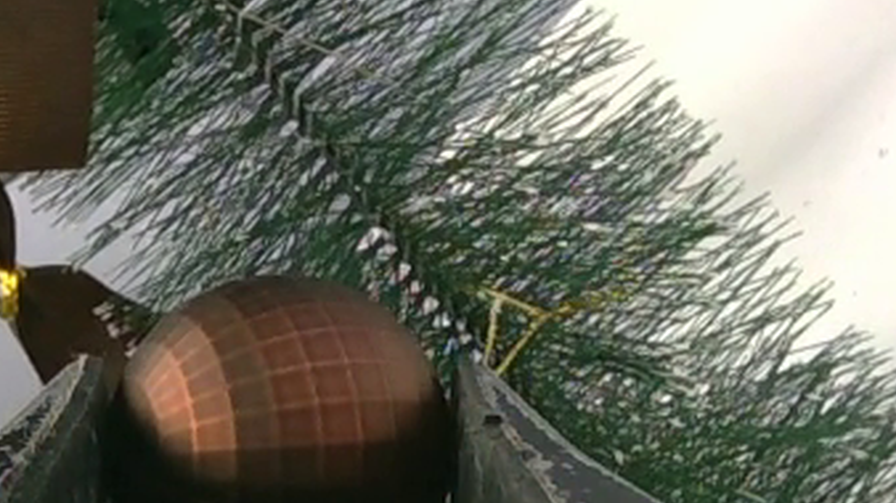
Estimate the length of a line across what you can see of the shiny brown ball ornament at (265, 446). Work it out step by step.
Physical size ≈ 4.3 cm
Opposite edges: (116, 400), (443, 502)
Size in the image = sqrt((443 - 116)^2 + (502 - 400)^2) = 343 px
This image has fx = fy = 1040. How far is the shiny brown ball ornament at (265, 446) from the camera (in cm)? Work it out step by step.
Distance = focal length * physical size / size in the image = 1040 * 4.3 / 343 = 13.0 cm
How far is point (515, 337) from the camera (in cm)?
20.6
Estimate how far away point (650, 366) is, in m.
0.210
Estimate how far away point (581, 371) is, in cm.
20.7
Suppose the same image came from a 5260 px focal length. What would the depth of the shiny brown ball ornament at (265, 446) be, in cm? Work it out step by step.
Distance = focal length * physical size / size in the image = 5260 * 4.3 / 343 = 65.9 cm
